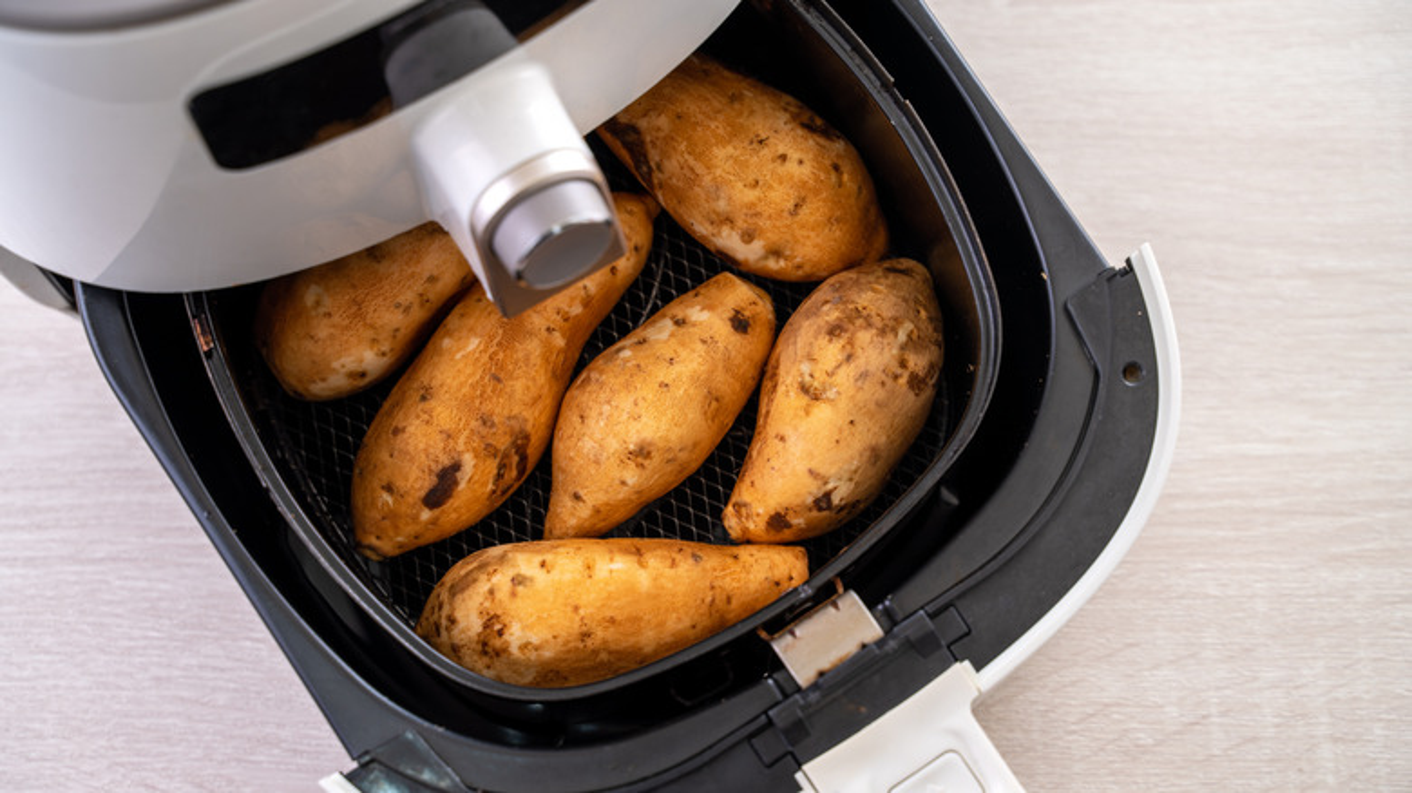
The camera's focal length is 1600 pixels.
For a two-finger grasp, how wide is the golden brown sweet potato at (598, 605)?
~4.0 centimetres
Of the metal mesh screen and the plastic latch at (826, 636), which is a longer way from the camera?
The metal mesh screen
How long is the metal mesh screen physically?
~22.4 centimetres
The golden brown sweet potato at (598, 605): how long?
~11.4 centimetres
